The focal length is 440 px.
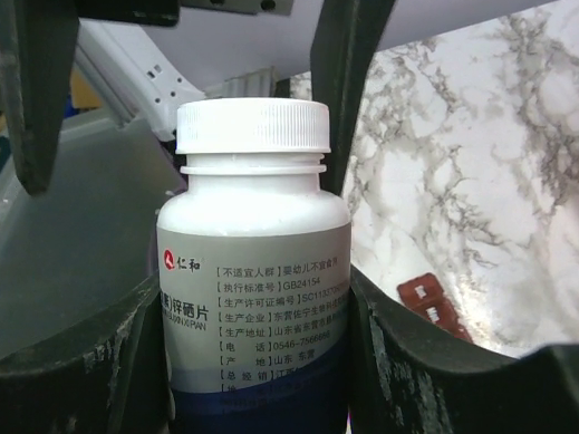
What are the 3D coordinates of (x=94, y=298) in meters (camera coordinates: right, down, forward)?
(-0.264, 0.110, 0.583)

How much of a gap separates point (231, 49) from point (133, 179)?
0.28m

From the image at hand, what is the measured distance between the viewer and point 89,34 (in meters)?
0.43

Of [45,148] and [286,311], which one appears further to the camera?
[45,148]

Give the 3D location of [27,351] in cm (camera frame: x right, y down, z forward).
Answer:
(-4.8, 2.5, 7.8)

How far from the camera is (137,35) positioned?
1.478ft

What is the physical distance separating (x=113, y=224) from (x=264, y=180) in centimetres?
62.5

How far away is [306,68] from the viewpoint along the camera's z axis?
0.78 metres

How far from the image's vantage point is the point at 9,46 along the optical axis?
11.0 centimetres

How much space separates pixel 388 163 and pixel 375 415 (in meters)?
0.49

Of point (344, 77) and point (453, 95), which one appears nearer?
point (344, 77)

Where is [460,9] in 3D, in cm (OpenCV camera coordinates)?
(26.8, -32.6, 68.7)

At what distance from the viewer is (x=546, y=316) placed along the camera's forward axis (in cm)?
39.6

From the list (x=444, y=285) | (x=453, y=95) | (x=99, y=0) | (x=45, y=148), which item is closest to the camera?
(x=45, y=148)

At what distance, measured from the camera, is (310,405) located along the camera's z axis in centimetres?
10.1

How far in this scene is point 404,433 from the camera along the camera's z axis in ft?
0.23

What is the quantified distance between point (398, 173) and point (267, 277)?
48.1 centimetres

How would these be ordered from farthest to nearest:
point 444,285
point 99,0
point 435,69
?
point 435,69, point 444,285, point 99,0

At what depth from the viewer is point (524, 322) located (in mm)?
398

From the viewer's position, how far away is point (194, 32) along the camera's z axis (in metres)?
0.73

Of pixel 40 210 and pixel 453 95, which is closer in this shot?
pixel 453 95

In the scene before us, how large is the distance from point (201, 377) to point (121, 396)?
18mm

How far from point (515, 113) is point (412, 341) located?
552 millimetres
